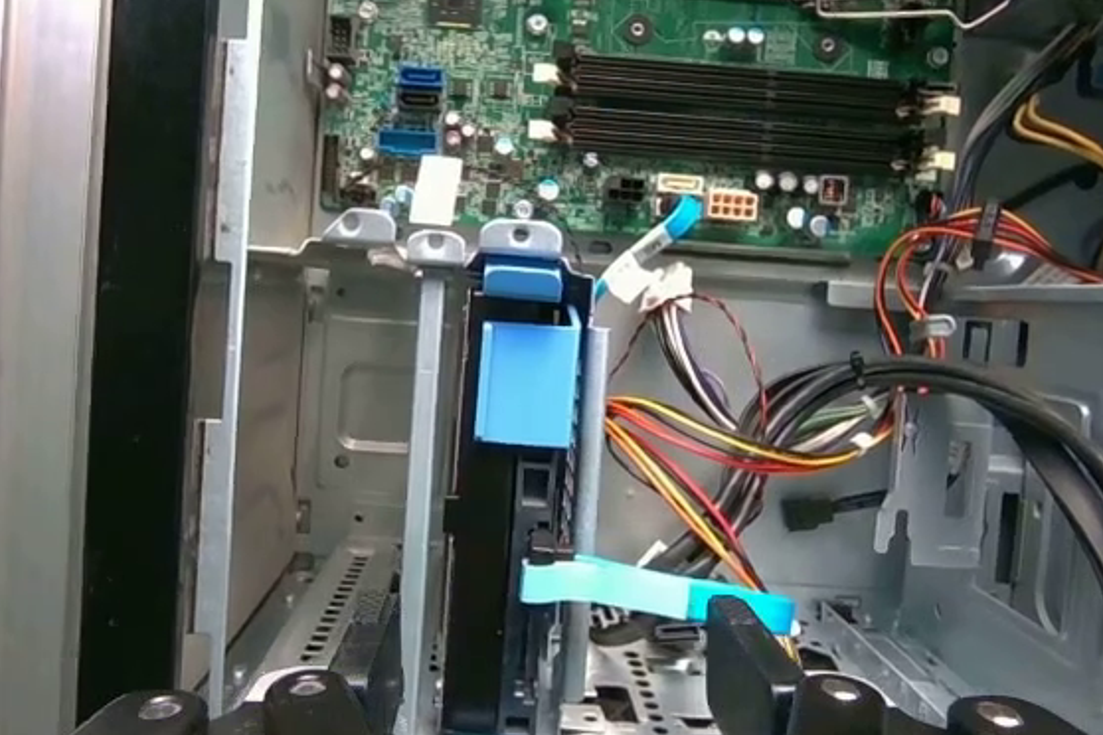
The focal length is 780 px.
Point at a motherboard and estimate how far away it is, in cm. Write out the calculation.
Position in the image: (578, 18)
Edges: (330, 10), (951, 49)
Size in the image = √((951 − 330)² + (49 − 10)²) = 622 px
Actual size ≈ 24.3 cm
Depth = focal length × actual size ÷ size in the image = 780 × 24.3 ÷ 622 = 30.5 cm
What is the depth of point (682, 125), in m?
0.299
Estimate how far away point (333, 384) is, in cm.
32.1
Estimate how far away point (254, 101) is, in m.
0.155
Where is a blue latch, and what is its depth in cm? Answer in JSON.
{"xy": [588, 577], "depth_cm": 16.1}
